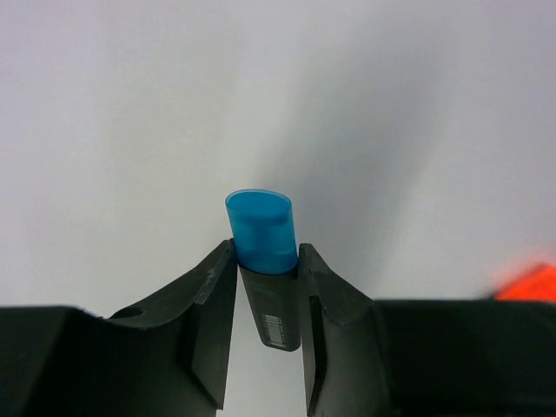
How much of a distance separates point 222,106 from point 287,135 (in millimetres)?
35

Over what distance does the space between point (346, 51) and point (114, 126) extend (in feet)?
0.435

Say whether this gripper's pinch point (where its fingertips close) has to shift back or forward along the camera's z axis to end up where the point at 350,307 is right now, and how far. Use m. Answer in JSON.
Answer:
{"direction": "back", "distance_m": 0.072}

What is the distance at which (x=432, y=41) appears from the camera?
5.30 inches

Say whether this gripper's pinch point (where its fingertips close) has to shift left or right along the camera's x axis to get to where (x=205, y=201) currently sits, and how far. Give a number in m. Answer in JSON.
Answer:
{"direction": "left", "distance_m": 0.039}

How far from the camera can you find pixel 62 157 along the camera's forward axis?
213 mm

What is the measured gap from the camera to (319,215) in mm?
189

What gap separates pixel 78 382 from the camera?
38 mm

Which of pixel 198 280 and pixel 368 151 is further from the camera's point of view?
pixel 368 151

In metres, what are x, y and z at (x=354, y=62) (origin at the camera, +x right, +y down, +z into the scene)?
(0.032, -0.065, 0.145)

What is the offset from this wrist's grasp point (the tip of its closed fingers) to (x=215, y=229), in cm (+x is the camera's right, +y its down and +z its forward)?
(-3.4, -0.6, 6.4)

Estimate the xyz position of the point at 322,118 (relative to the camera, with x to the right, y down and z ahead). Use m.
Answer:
(0.020, -0.045, 0.161)

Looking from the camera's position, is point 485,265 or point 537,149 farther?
point 485,265

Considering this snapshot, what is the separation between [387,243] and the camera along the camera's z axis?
18.9 cm

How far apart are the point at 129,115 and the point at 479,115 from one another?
17.4cm

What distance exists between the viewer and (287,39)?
0.482ft

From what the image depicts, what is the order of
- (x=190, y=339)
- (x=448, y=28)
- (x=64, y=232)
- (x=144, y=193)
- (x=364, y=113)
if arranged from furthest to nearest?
(x=64, y=232)
(x=144, y=193)
(x=364, y=113)
(x=448, y=28)
(x=190, y=339)

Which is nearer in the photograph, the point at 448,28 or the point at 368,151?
the point at 448,28

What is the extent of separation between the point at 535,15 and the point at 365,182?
91mm

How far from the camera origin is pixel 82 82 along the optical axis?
18.2 centimetres

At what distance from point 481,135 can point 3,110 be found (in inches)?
10.45

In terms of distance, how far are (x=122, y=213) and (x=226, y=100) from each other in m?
0.112

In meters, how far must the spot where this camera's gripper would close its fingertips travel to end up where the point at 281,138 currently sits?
0.059

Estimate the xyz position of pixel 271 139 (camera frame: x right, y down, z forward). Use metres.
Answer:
(-0.004, -0.037, 0.173)

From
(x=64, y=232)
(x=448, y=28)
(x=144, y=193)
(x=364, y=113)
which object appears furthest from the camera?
(x=64, y=232)

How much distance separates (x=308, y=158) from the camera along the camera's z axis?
0.174 meters

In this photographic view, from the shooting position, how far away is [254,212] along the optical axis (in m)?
0.121
